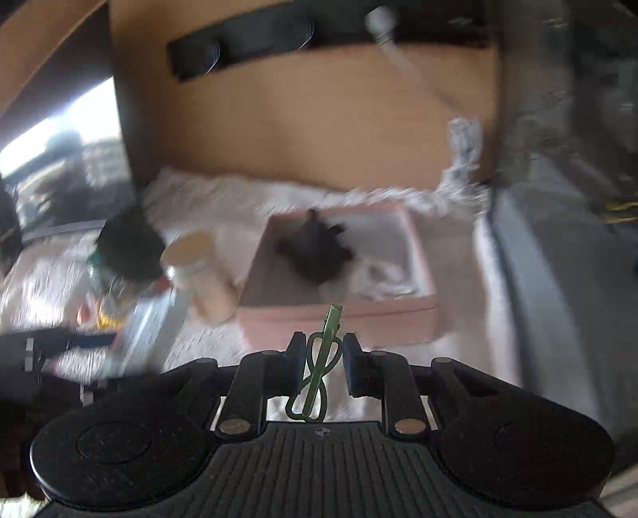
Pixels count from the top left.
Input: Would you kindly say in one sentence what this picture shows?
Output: The picture shows a black gripper holding a small green item above a cloth-covered surface with a box, a jar and other objects on it.
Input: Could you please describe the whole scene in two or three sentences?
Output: A black gripper at the bottom of the view holds a green looped object in front of a surface covered with white cloth. On the cloth are a pink open box with a dark item inside, a jar and some clear plastic packaging. Behind them is a tan panel with a black strip of hooks or knobs, and a white cord hangs from it.
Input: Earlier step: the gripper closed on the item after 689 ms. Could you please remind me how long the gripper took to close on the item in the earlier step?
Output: The gripper took 689 ms to close on the item.
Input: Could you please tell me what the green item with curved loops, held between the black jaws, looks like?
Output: It looks like a small green clip or ornament with a straight bar and curved loops.
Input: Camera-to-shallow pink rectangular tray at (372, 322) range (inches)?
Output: Approx. 10.2 inches
